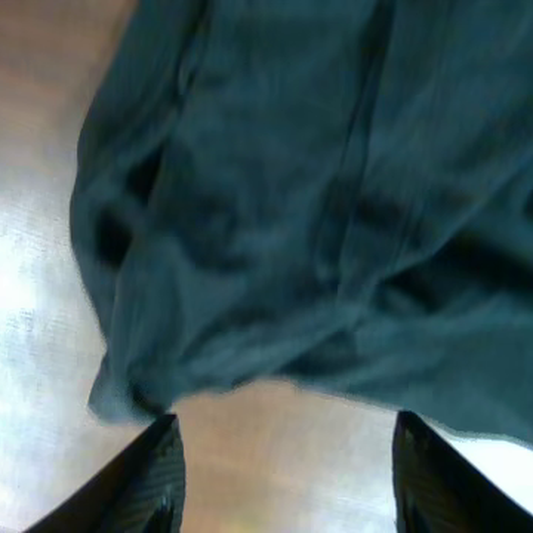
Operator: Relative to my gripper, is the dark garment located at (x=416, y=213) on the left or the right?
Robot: right
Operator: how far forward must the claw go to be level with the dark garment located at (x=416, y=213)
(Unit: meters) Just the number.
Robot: 0.108
